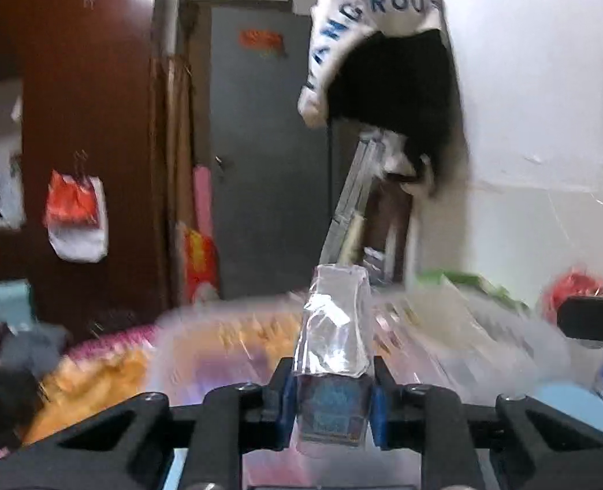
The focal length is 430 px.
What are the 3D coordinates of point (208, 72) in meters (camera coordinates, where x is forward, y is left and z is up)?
(2.444, 0.578, 1.055)

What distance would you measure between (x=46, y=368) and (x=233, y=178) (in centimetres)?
171.3

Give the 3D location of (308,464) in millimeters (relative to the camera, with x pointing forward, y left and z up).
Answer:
(220, -3, -123)

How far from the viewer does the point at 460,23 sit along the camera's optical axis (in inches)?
46.52

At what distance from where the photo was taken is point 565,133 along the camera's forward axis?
82.4 cm

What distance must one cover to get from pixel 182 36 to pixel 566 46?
2.397 metres

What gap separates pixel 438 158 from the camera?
4.563 ft

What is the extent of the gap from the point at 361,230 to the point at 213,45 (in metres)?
1.505

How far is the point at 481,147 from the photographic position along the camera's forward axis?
1157 millimetres

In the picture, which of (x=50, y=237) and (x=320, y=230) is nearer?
(x=50, y=237)

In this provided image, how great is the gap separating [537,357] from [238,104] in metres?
2.471

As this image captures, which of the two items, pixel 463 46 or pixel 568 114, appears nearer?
pixel 568 114

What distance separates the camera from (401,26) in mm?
1247

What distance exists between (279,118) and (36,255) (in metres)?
1.642

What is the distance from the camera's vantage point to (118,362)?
1.032 m

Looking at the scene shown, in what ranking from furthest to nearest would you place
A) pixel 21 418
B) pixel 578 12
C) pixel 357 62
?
pixel 357 62
pixel 21 418
pixel 578 12

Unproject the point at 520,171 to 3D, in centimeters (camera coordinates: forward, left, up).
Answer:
(100.2, -56.2, 19.8)

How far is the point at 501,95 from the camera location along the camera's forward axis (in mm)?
1043

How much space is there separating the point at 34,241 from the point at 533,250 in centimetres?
232.9

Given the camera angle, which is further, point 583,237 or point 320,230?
point 320,230

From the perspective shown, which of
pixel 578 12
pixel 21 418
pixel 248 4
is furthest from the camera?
pixel 248 4

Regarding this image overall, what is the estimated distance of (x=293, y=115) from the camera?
2.584 m

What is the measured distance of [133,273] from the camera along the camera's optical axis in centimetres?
220.5
